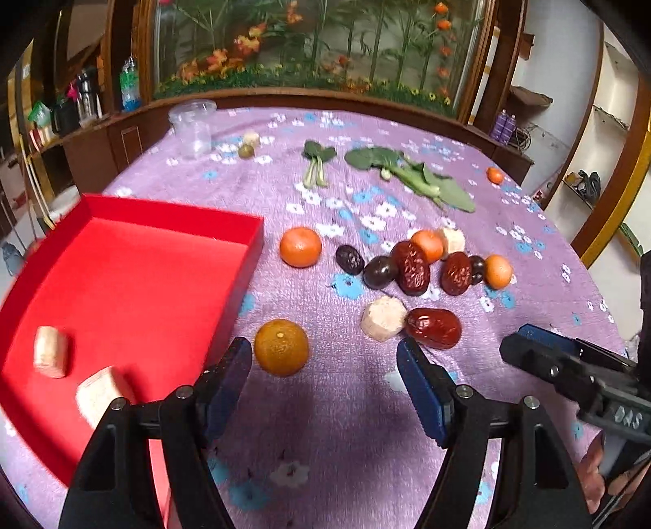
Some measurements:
Q1. In the actual world, the spot at <313, 102> is how far from the spot at <399, 405>?
A. 59.8 cm
B. 129.2 cm
A1. B. 129.2 cm

Q2. From the camera's point of view, is the spot at <245, 318> more than 30 cm away?
A. No
B. Yes
A2. A. No

Q3. The spot at <272, 314> or the spot at <287, 143>: which one is farther away from the camera?
A. the spot at <272, 314>
B. the spot at <287, 143>
A3. B. the spot at <287, 143>

Q4. I need the actual distance from the spot at <133, 396> to the spot at <245, 318>, not the on-screen one.
A. 4.9 cm
B. 2.4 cm
C. 9.9 cm
A4. C. 9.9 cm

Q5. How far away from the viewer does the spot at <133, 396> sit?
A. 10.7 cm
B. 6.9 cm
A5. A. 10.7 cm

